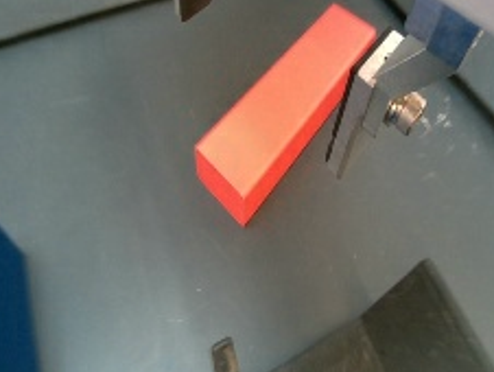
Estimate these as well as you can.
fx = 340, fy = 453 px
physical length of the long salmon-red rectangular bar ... 15.2 cm.
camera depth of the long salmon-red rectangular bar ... 20.2 cm.
